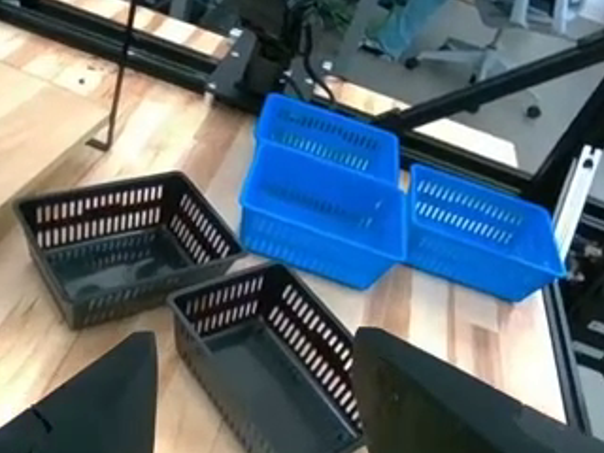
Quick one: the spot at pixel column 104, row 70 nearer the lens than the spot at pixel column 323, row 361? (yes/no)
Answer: no
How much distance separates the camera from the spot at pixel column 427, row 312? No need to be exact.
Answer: approximately 601 mm
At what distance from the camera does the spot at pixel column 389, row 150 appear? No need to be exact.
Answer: approximately 708 mm
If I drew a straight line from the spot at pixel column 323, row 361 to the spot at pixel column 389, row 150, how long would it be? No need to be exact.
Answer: approximately 303 mm
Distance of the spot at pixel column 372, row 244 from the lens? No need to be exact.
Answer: approximately 623 mm
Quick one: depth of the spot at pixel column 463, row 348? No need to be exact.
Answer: approximately 579 mm
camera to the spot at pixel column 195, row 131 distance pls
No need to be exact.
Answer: approximately 699 mm
